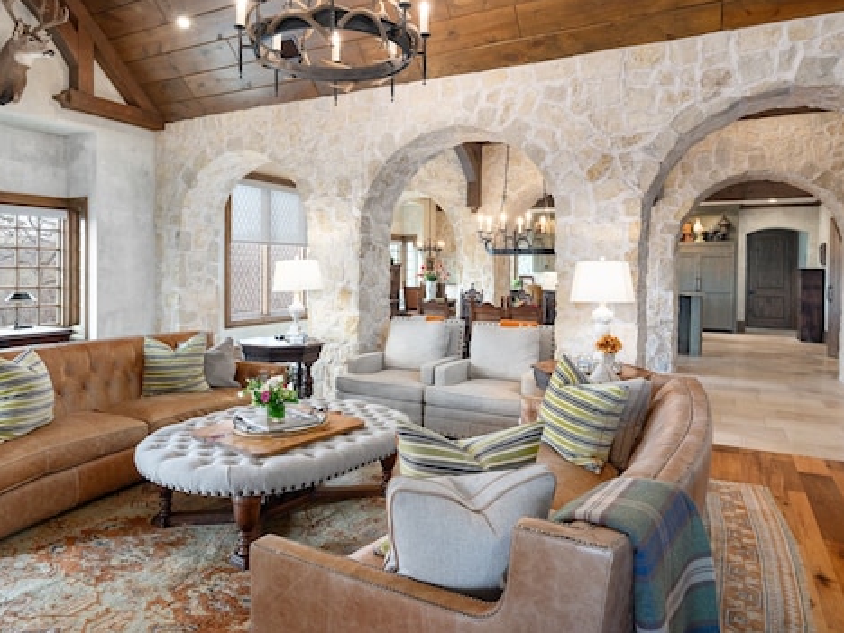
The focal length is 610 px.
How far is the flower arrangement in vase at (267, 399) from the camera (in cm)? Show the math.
Endpoints: (248, 379), (285, 418)
Physical span ≈ 26.8 cm
Span in the image = √((285 - 248)² + (418 - 379)²) = 54 px
Depth = focal length × physical span / span in the image = 610 × 26.8 / 54 = 302.7 cm
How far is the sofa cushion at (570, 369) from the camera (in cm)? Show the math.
Endpoints: (548, 382), (588, 382)
Physical span ≈ 19.6 cm
Span in the image = 588 - 548 = 40 px
Depth = focal length × physical span / span in the image = 610 × 19.6 / 40 = 298.9 cm
